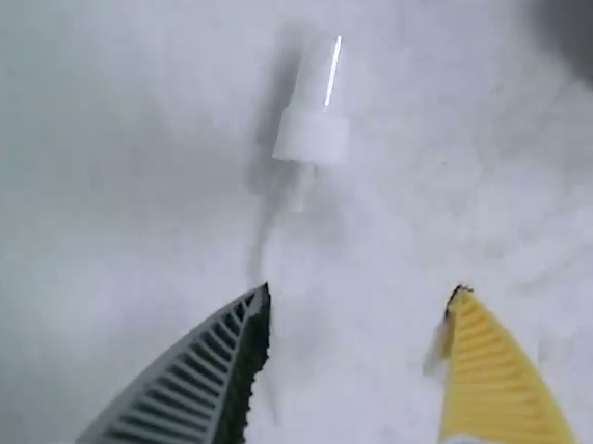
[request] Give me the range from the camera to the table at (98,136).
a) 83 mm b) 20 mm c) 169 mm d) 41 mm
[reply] c
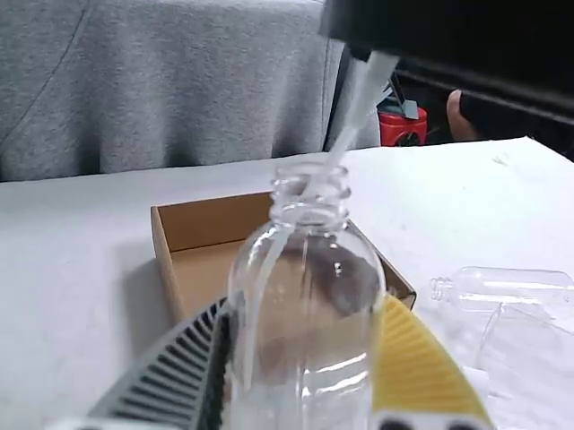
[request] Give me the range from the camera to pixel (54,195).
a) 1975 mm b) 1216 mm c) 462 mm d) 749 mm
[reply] c
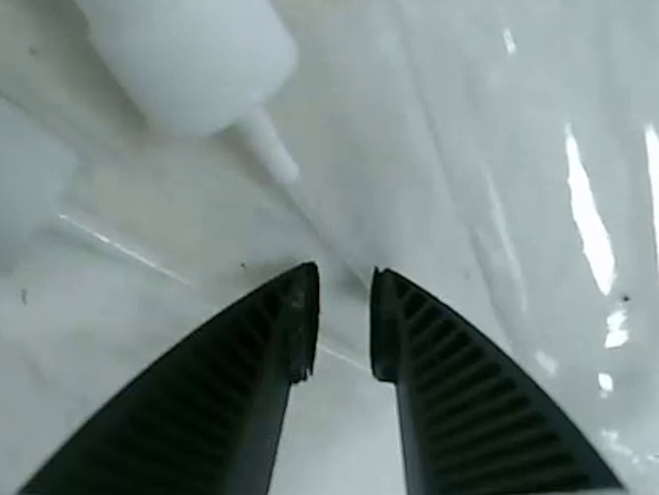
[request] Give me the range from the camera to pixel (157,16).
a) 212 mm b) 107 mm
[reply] b
